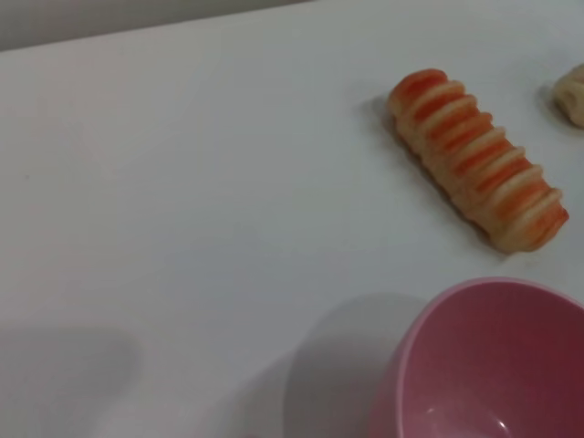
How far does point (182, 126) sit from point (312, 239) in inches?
4.04

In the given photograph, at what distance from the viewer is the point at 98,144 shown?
0.991 ft

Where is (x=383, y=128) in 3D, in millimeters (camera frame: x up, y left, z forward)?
(66, -69, 393)

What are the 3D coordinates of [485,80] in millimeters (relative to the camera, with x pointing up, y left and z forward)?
(119, -169, 474)

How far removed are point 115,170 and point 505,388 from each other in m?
0.227

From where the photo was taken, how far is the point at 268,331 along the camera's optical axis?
27.5 cm

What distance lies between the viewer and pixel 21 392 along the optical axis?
0.223 m

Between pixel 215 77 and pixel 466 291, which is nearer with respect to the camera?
pixel 466 291

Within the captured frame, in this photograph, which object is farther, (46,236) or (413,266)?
(413,266)

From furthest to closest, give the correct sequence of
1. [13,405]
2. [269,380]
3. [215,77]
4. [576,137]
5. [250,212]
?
[576,137] > [215,77] > [250,212] > [269,380] > [13,405]

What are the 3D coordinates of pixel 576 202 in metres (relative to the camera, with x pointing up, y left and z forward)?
(0.015, -0.219, 0.424)

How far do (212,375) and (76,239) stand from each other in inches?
3.61

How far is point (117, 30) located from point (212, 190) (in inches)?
6.03

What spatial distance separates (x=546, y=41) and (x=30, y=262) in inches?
20.29

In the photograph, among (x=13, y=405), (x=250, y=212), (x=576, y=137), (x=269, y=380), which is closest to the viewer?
(x=13, y=405)

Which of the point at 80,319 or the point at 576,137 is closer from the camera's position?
the point at 80,319

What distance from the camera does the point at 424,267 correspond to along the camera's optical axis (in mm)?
334

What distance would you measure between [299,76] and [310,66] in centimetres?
1.7

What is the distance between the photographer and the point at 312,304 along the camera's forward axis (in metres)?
0.293

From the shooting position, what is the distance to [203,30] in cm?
38.6

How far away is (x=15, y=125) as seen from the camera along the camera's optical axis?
291 millimetres

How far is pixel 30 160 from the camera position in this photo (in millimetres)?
283

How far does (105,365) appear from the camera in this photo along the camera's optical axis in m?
0.240
